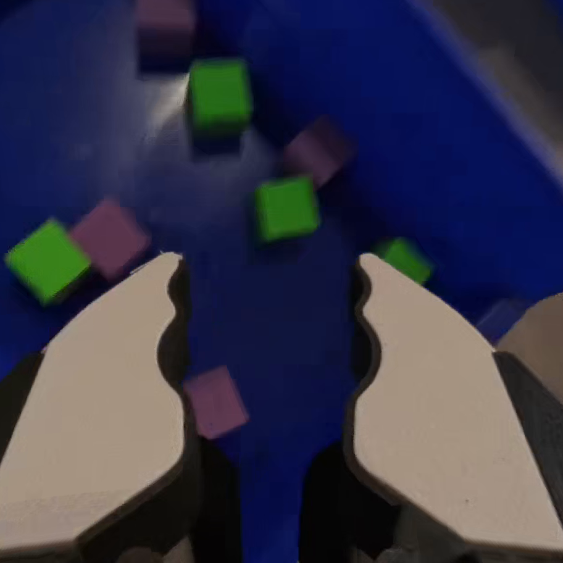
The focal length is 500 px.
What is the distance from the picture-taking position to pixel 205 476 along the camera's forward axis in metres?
0.243

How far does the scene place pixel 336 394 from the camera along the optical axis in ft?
0.855

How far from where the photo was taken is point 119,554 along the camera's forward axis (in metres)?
0.064

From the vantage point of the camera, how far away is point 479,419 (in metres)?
0.078

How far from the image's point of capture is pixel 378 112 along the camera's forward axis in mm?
215

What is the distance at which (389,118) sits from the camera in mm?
213

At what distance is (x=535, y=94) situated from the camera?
0.972ft

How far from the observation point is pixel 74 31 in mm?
239
